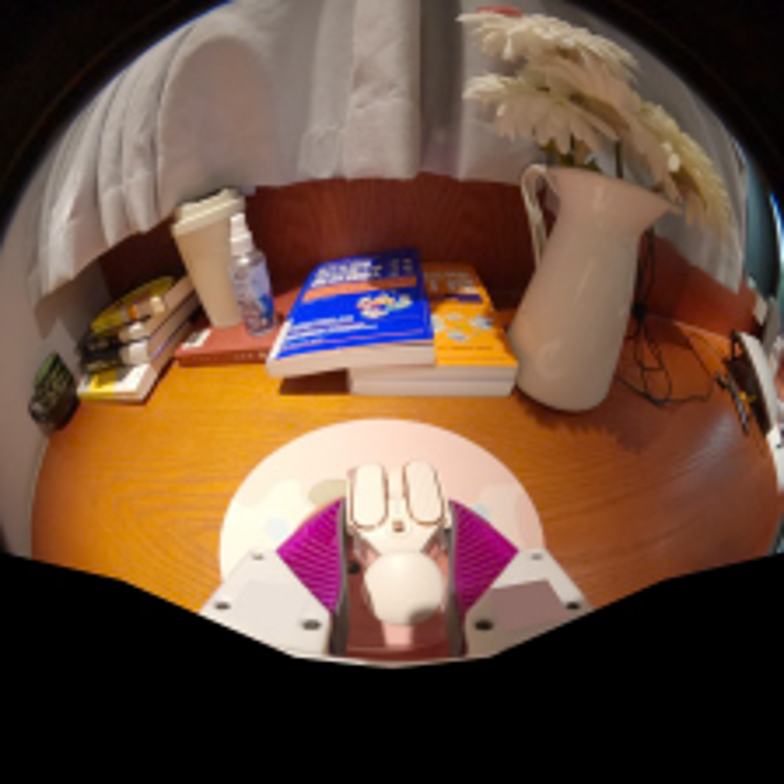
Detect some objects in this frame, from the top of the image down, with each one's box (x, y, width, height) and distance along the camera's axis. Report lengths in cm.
white ceramic pitcher: [508, 164, 168, 249]; 23.3 cm
white paper cup: [172, 189, 73, 140]; 24.6 cm
clear spray bottle: [231, 214, 45, 122]; 28.2 cm
blue book: [266, 248, 168, 130]; 30.4 cm
stacked book: [350, 262, 168, 134]; 28.0 cm
orange book: [424, 262, 94, 116]; 29.9 cm
red book: [175, 290, 123, 78]; 33.0 cm
white round placemat: [220, 420, 322, 158]; 23.8 cm

